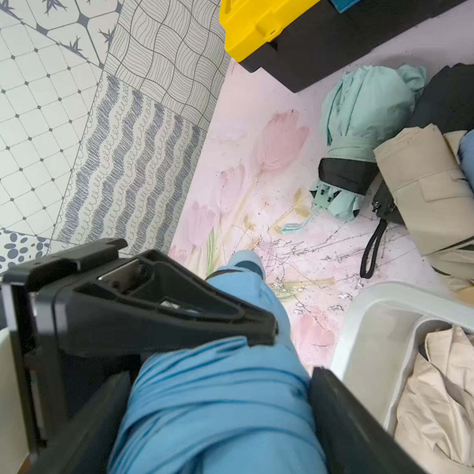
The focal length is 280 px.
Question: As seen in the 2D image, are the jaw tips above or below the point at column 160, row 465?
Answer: Above.

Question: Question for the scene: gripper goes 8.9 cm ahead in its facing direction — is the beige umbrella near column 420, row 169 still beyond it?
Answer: Yes.

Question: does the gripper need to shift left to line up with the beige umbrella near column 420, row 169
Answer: No.

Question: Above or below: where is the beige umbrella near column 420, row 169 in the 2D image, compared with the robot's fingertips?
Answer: Above.

